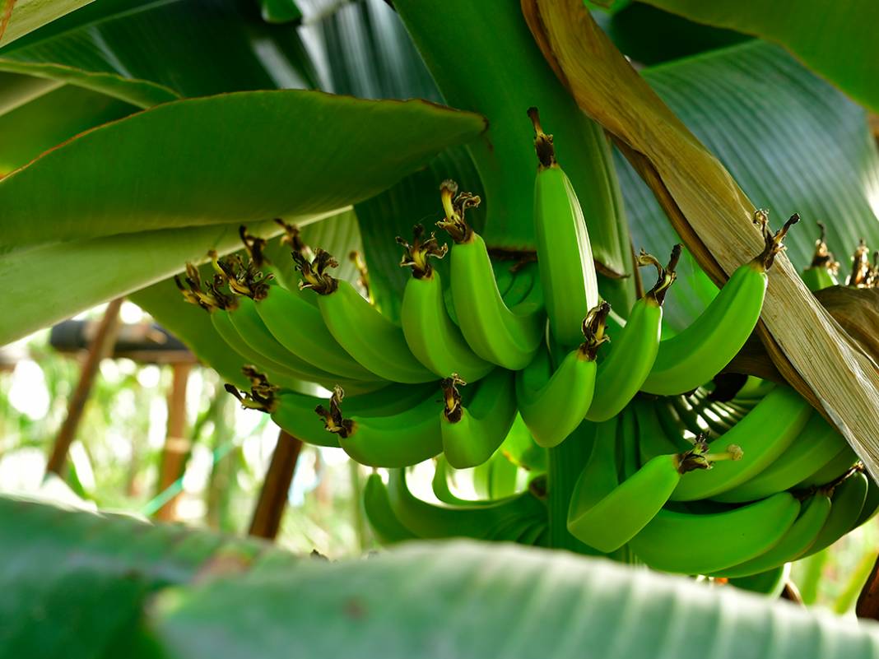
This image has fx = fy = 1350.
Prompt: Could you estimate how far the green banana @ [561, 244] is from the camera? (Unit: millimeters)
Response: That's 892 mm.

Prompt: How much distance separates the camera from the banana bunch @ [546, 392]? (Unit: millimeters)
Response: It's 878 mm away.

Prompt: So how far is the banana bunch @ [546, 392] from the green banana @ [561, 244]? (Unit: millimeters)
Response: That's roughly 99 mm.

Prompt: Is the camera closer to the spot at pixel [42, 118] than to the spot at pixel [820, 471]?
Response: no

